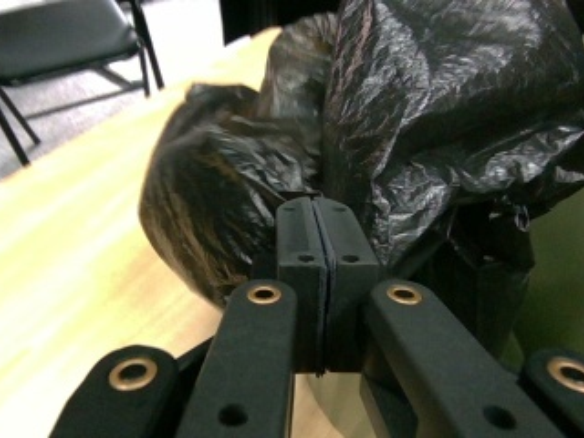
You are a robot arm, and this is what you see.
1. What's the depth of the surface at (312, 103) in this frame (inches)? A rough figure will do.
The depth is 7 inches.
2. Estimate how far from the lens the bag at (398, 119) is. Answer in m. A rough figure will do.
It's roughly 0.12 meters from the lens.
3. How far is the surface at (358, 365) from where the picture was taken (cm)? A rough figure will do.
The depth is 8 centimeters.
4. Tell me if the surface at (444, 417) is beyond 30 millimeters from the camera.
Yes.
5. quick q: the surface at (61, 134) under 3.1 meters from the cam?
Yes.
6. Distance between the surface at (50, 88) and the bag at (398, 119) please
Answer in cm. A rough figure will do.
About 184 centimeters apart.
